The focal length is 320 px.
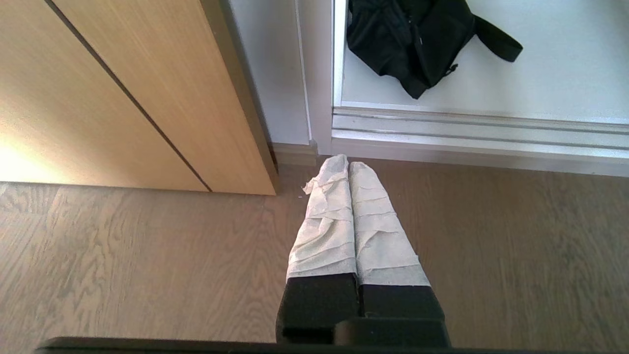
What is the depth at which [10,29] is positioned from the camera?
33.9cm

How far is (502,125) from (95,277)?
97.4 centimetres

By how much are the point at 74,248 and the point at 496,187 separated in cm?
97.8

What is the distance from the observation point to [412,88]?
28.24 inches

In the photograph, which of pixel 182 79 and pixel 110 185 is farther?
pixel 110 185

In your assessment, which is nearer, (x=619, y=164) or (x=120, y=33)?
(x=120, y=33)

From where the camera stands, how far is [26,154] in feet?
1.995

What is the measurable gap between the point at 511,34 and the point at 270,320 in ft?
3.029

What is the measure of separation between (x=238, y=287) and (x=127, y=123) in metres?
0.381

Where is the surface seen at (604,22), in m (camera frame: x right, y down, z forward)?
(0.764, -0.422, 0.833)

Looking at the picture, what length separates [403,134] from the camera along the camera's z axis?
0.731 metres

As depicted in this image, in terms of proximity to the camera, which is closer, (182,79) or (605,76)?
(182,79)

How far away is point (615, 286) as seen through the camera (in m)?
0.645

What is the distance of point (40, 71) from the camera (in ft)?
1.289

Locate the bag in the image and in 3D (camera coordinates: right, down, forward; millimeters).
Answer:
[418,40], at (233, -320, 713)

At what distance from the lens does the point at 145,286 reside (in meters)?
0.671

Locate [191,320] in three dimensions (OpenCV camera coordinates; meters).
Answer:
(-0.251, 0.282, 0.642)

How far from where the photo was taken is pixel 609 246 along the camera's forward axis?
679 mm
